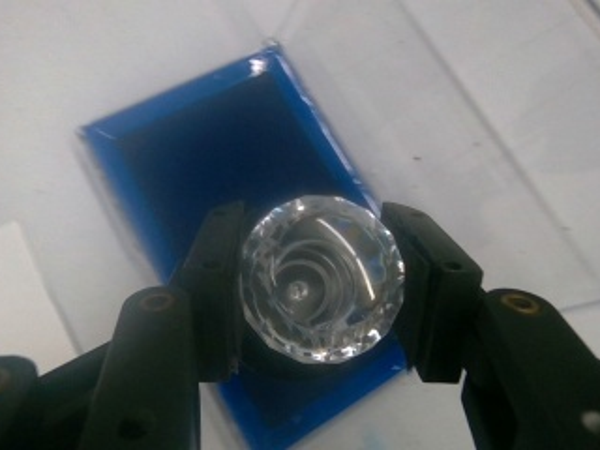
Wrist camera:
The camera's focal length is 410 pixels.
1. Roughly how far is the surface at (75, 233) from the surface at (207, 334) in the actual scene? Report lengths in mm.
103
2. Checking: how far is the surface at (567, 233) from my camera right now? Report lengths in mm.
184
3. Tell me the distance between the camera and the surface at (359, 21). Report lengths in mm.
195
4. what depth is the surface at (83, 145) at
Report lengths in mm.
160
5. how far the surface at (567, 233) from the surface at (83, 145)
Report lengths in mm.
210
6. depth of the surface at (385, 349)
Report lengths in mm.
145
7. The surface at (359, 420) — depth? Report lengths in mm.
152
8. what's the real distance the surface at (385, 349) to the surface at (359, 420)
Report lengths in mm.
31
